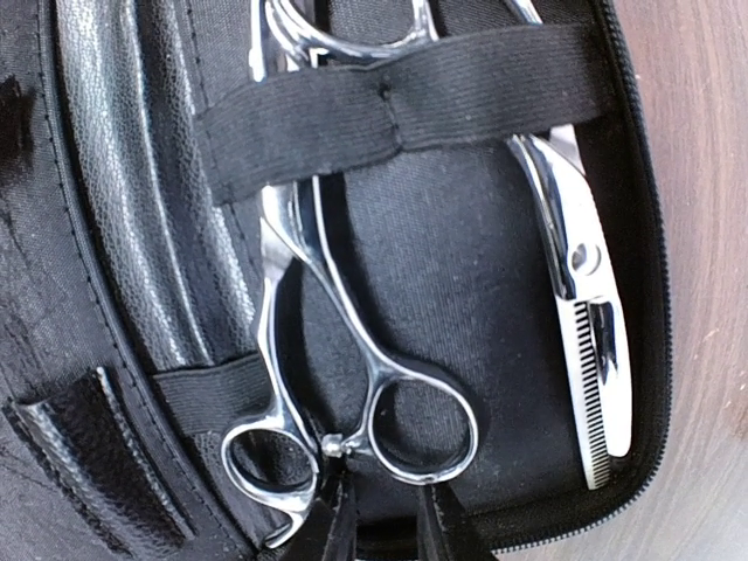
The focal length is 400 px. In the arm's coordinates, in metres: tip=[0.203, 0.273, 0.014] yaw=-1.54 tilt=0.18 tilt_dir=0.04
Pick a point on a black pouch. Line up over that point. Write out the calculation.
Black pouch: pixel (131, 275)
Where the gripper would land: (386, 490)
Offset right in the picture ≈ -0.053 m
Offset up in the picture ≈ 0.060 m
Picture right, in the arm's axes = (cos(yaw), sin(yaw)) = (cos(-1.54), sin(-1.54)) = (0.031, -1.000)
Picture up, in the arm's axes = (-sin(yaw), cos(yaw)) = (1.000, 0.031)
Move = offset right × picture right + offset up × picture up = -0.053 × (0.031, -1.000) + 0.060 × (1.000, 0.031) = (0.058, 0.055) m
Target = tip + move = (0.203, 0.273) + (0.058, 0.055) = (0.261, 0.328) m
Length of the move = √(0.058² + 0.055²) = 0.080 m
Lined up to begin with (within 0.02 m)? 0.080 ≥ 0.02, so no
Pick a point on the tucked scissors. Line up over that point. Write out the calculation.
Tucked scissors: pixel (292, 216)
Where the gripper would land: (386, 490)
Offset right in the picture ≈ -0.016 m
Offset up in the picture ≈ 0.070 m
Picture right, in the arm's axes = (cos(yaw), sin(yaw)) = (cos(-1.54), sin(-1.54)) = (0.031, -1.000)
Picture up, in the arm's axes = (-sin(yaw), cos(yaw)) = (1.000, 0.031)
Move = offset right × picture right + offset up × picture up = -0.016 × (0.031, -1.000) + 0.070 × (1.000, 0.031) = (0.070, 0.018) m
Target = tip + move = (0.203, 0.273) + (0.070, 0.018) = (0.273, 0.291) m
Length of the move = √(0.070² + 0.018²) = 0.072 m
Lined up to begin with (within 0.02 m)? 0.072 ≥ 0.02, so no
